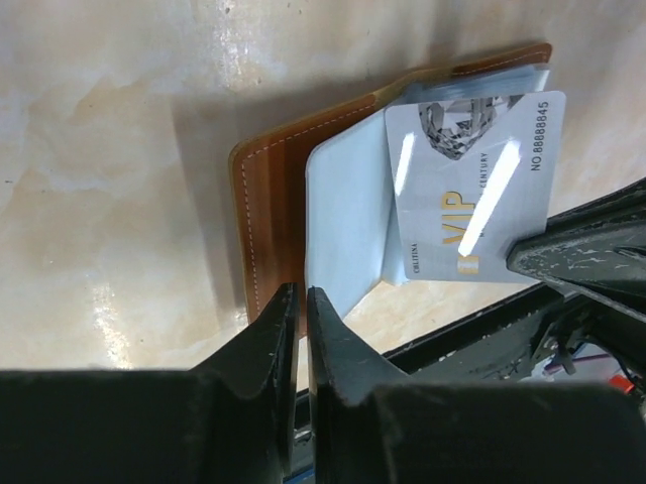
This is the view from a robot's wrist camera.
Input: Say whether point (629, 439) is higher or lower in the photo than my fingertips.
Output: lower
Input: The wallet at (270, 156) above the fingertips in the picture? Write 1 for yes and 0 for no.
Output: 1
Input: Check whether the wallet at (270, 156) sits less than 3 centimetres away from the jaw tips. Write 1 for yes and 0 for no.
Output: 0
